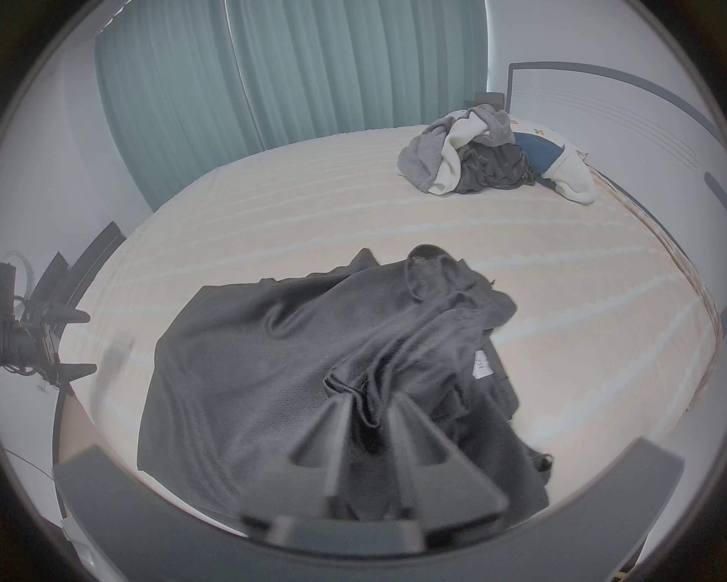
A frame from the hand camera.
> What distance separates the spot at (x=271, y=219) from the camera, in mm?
Relative to the camera, the spot at (x=271, y=219) sits at a depth of 302 millimetres.
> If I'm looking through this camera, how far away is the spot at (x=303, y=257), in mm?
The spot at (x=303, y=257) has a depth from the camera of 221 millimetres.
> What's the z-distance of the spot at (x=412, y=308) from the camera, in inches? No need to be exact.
The spot at (x=412, y=308) sits 6 inches from the camera.
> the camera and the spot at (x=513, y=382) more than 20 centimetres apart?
no
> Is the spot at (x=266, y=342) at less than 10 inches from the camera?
yes
